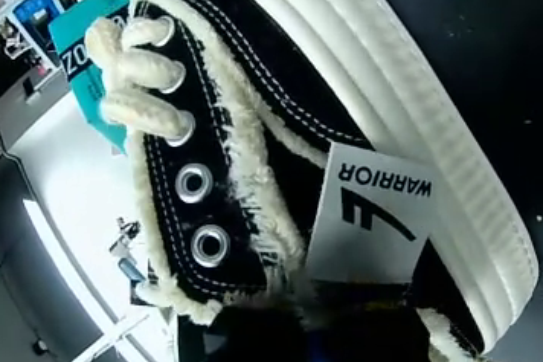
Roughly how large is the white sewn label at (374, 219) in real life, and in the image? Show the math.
Actual size ≈ 3.5 cm
Endpoints: (362, 282), (388, 155)
Apparent size = sqrt((388 - 362)^2 + (282 - 155)^2) = 130 px
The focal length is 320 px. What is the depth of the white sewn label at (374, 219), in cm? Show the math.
Distance from the camera = focal length * actual size / apparent size = 320 * 3.5 / 130 = 8.6 cm
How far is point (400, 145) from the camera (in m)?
0.09
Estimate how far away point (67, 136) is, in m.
3.15
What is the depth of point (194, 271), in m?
0.07
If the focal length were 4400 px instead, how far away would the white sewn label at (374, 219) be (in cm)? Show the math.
Distance from the camera = focal length * actual size / apparent size = 4400 * 3.5 / 130 = 118.5 cm
